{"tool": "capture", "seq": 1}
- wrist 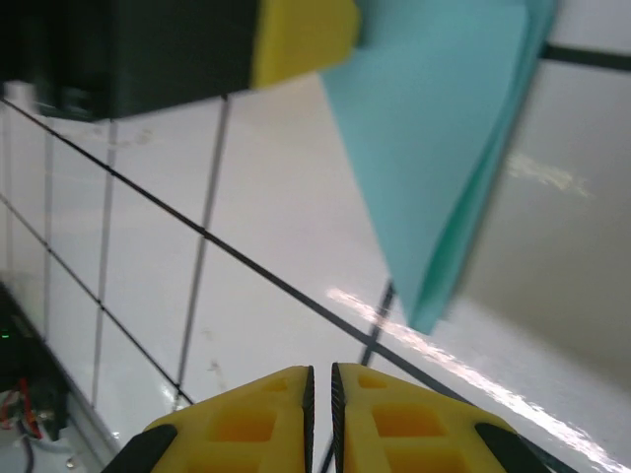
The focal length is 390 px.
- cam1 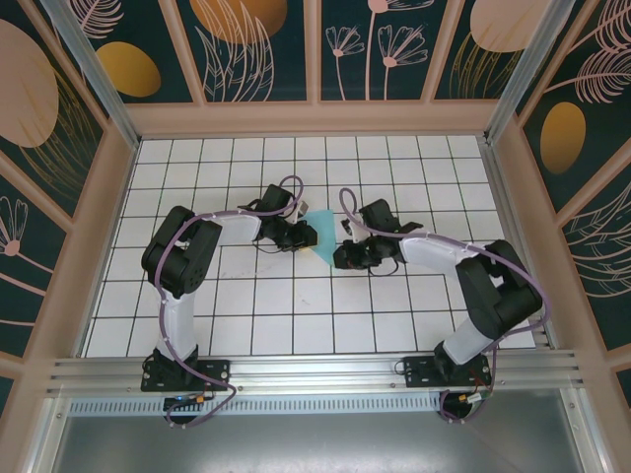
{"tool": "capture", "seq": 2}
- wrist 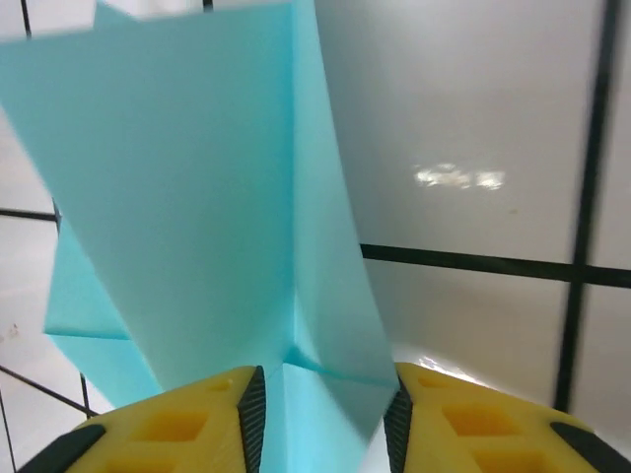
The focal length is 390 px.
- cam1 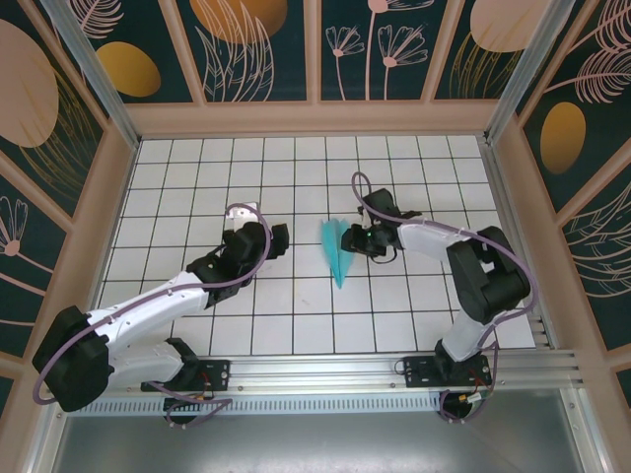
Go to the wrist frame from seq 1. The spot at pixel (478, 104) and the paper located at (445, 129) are 0.4 inches apart.
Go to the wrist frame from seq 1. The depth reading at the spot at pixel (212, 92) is 3.8 inches.
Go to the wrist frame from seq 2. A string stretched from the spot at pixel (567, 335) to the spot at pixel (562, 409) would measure 0.7 inches.
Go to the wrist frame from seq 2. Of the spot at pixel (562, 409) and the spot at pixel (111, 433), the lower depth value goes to the spot at pixel (111, 433).
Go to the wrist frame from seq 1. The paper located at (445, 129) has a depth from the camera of 4.5 inches.
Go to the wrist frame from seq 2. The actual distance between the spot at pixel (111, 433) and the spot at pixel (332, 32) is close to 3.9 inches.
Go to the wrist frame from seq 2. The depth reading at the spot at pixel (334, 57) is 3.9 inches.
